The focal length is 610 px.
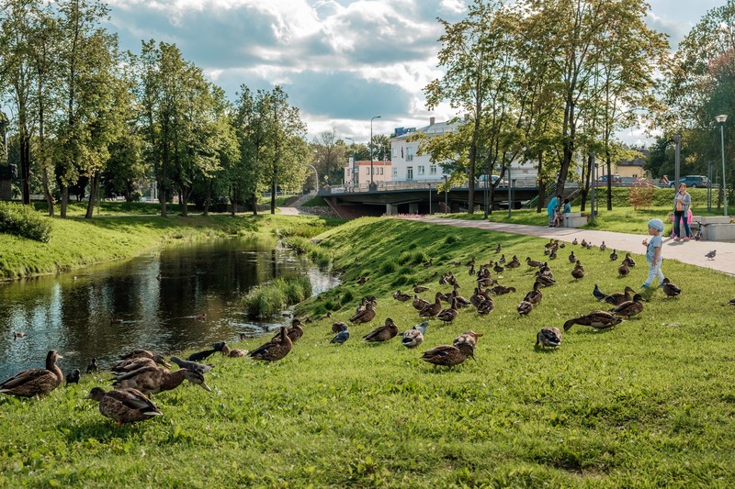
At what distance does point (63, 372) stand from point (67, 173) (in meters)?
41.1

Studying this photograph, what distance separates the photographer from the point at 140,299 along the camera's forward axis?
98.4 ft

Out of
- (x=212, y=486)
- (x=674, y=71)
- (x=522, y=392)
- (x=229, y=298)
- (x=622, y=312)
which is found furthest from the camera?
(x=674, y=71)

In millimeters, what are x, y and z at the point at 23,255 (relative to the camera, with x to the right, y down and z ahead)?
(-21855, 700, 38812)

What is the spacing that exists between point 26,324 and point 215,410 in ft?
59.1

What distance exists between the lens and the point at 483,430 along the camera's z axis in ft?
27.5

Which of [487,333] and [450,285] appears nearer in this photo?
[487,333]

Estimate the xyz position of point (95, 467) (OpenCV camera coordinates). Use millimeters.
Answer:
(-3441, 2820, 7719)

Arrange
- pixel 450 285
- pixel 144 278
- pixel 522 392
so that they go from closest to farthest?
pixel 522 392 < pixel 450 285 < pixel 144 278

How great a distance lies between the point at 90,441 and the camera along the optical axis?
852 cm

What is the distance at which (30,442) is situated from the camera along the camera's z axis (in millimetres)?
8727

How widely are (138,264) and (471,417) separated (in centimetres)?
4036

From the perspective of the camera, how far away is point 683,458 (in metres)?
7.33

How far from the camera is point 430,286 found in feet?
80.9

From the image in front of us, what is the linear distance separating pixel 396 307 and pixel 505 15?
39.2 metres

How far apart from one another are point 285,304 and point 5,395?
1740cm

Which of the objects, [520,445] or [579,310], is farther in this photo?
[579,310]

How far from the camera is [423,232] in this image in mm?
43781

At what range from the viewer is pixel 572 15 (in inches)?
1833

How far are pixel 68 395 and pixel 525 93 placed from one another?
165 ft

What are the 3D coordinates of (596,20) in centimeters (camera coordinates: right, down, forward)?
(1709, -1672, 4556)

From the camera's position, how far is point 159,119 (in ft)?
231

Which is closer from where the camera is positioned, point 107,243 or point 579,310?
point 579,310
